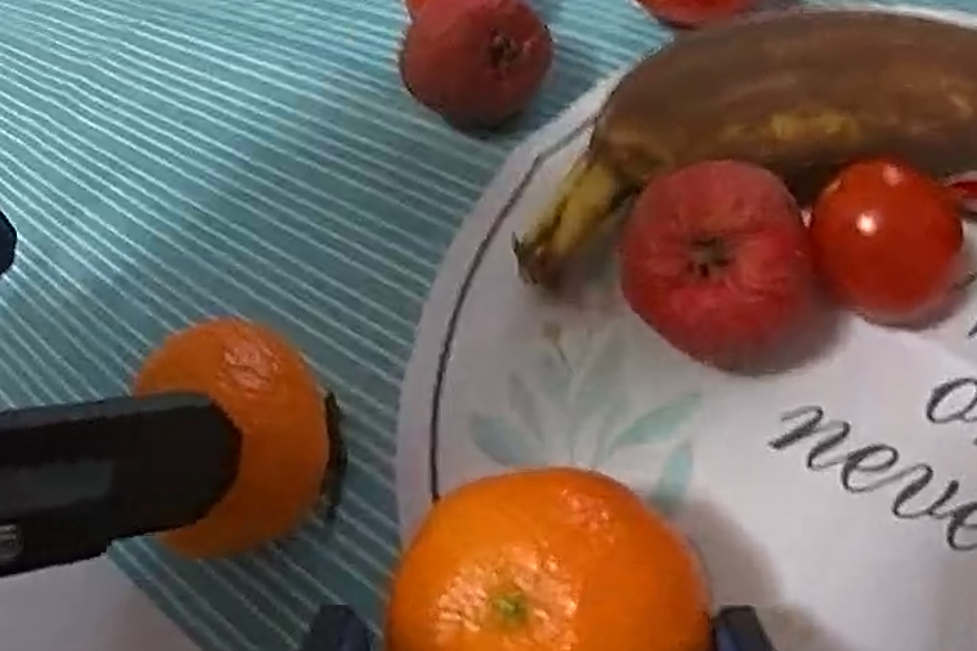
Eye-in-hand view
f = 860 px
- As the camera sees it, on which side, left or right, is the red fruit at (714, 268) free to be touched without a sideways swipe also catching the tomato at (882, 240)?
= left
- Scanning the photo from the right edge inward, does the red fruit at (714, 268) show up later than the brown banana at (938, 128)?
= yes
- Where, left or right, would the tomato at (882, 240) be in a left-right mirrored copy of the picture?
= left
